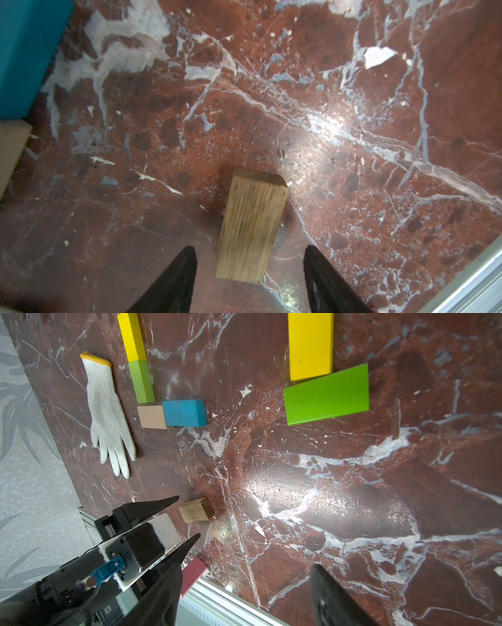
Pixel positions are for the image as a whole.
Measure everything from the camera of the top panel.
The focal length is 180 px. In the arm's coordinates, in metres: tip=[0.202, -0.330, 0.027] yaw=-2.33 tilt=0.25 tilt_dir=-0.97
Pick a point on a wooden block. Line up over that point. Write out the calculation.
Wooden block: at (251, 228)
Spot straight below the gripper: (250, 250)
Gap right in the picture ≈ 0.001 m
Gap up in the picture ≈ 0.013 m
Picture right, in the arm's axes = (cos(yaw), sin(yaw)) = (cos(-2.33), sin(-2.33)) = (-0.688, -0.725)
Picture up, in the arm's axes = (-sin(yaw), cos(yaw)) = (0.725, -0.688)
Move = gap right × picture right + gap up × picture up = 0.001 × (-0.688, -0.725) + 0.013 × (0.725, -0.688) = (0.009, -0.010) m
Goal = tip + move = (0.202, -0.330) + (0.009, -0.010) = (0.211, -0.340) m
Distance to move = √(0.009² + (-0.010)²) = 0.013 m
Lined up to begin with (within 0.02 m)? 0.013 < 0.02, so yes
